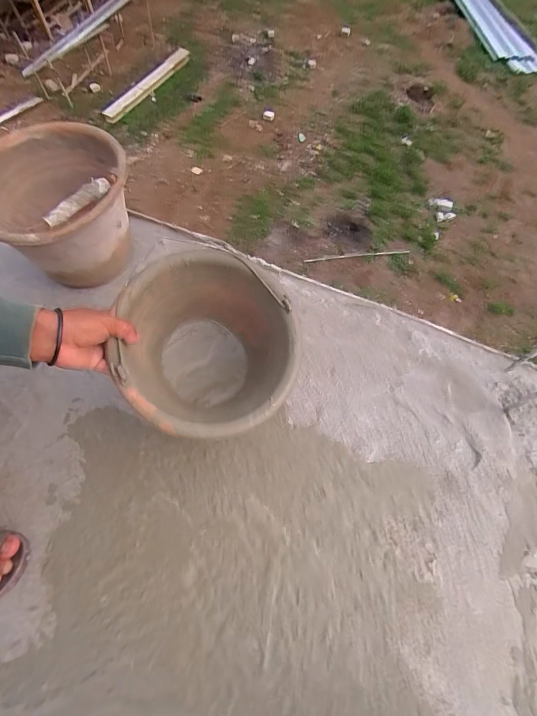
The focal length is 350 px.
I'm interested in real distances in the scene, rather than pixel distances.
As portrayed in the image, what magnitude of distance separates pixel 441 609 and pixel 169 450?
1.481 ft

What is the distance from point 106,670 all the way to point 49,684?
73 millimetres

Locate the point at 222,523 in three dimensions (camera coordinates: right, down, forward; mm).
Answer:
(-71, 252, 513)

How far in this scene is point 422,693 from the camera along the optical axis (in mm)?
436

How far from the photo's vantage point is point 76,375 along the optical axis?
24.70 inches

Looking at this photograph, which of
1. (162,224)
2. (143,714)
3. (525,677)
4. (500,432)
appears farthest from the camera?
(162,224)

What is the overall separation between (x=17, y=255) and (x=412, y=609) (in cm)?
106.0

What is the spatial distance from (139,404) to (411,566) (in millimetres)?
444

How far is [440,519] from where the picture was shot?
531 millimetres

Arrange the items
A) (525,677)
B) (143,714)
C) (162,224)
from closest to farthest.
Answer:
(143,714), (525,677), (162,224)

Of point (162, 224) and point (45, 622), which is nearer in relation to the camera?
point (45, 622)

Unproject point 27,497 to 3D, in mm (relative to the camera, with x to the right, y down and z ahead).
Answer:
(-389, 225, 526)

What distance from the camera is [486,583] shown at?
0.50 meters

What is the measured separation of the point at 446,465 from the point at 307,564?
26.8 centimetres

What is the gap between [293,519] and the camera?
52.2cm

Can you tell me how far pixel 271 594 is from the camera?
0.48 metres

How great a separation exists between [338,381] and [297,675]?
428 mm

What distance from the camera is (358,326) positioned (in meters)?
0.69

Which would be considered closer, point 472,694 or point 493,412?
point 472,694

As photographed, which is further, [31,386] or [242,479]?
[31,386]

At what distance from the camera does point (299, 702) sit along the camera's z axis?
1.394 ft

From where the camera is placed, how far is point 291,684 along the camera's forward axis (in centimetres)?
43.4

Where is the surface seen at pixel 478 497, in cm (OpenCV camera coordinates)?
(32.0, 21.7, 54.9)
